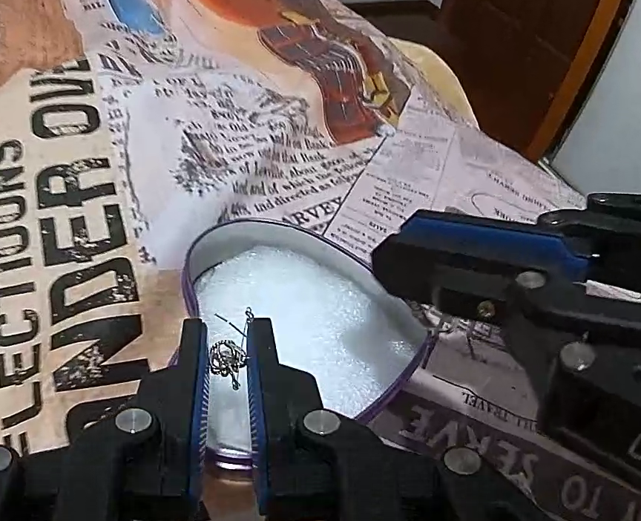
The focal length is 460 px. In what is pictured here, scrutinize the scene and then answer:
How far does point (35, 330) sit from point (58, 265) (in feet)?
0.11

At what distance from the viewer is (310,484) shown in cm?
7.2

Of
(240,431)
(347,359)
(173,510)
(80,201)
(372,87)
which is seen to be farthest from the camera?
(372,87)

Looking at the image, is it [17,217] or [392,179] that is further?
[392,179]

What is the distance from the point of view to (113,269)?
0.18 meters

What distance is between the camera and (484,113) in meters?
1.57

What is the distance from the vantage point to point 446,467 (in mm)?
73

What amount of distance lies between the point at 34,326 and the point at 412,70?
42.0 cm

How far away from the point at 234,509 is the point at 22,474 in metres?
0.11

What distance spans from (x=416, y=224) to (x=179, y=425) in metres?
0.09

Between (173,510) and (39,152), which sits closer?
(173,510)

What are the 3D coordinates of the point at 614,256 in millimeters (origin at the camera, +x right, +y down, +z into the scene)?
(90, 1, 117)

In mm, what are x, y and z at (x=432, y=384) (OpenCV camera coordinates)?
(50, 54, 193)

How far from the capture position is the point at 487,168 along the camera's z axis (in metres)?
0.29

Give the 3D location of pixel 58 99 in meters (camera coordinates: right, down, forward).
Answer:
(-0.153, -0.095, 0.226)

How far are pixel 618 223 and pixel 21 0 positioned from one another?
0.63 m

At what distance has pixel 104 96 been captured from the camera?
0.791ft

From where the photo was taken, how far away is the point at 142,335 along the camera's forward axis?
0.18 metres

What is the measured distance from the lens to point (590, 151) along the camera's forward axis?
3.567 ft

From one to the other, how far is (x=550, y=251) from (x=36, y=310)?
0.19 metres

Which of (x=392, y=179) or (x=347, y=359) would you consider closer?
(x=347, y=359)

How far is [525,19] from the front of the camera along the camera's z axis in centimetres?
158.6

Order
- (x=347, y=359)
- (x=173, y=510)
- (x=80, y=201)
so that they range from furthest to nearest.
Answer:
(x=80, y=201) → (x=347, y=359) → (x=173, y=510)
